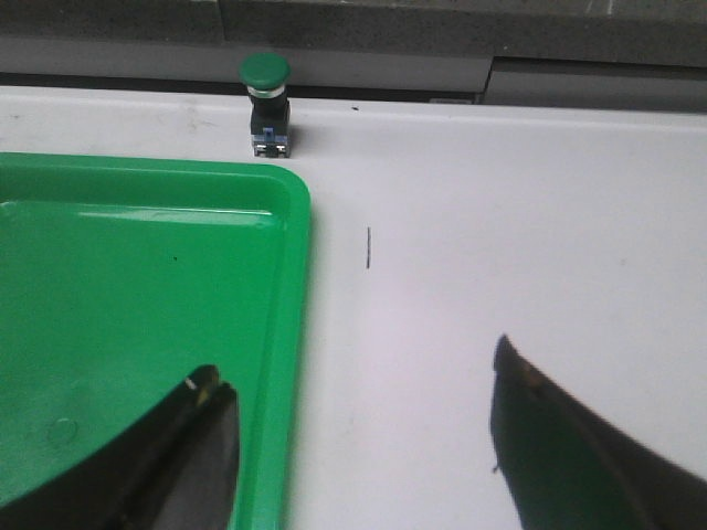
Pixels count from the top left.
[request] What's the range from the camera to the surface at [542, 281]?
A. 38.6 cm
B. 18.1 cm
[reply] A
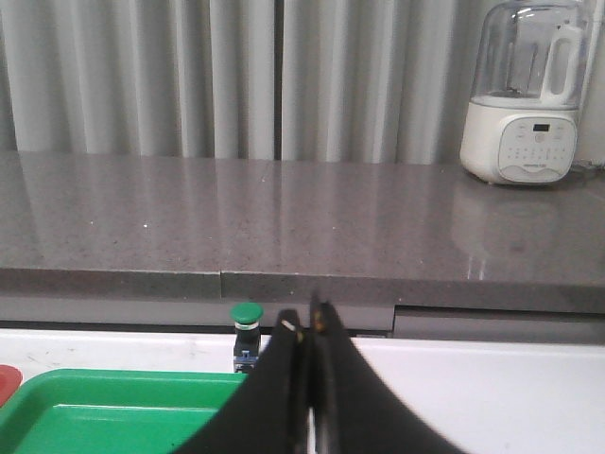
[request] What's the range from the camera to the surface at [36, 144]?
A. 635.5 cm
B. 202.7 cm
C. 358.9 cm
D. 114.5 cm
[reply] D
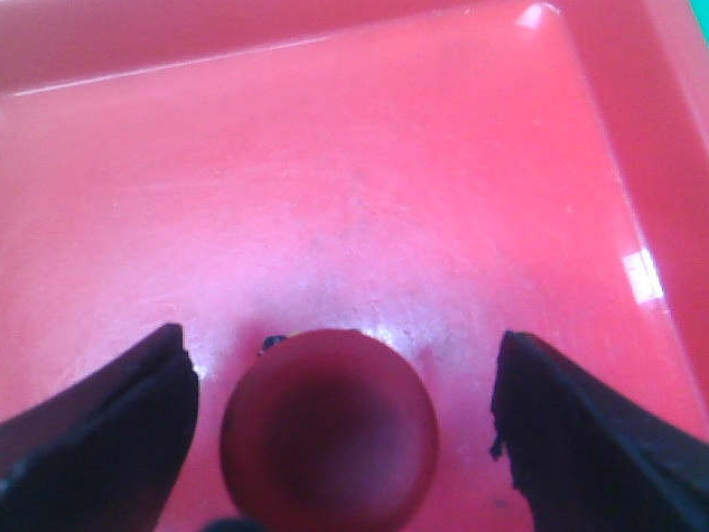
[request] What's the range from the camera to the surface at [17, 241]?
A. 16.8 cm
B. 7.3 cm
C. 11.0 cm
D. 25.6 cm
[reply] A
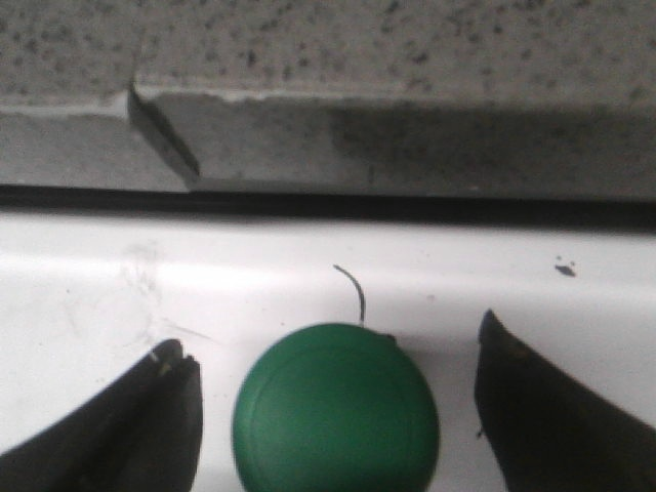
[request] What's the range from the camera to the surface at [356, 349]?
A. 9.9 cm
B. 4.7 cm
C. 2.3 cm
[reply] A
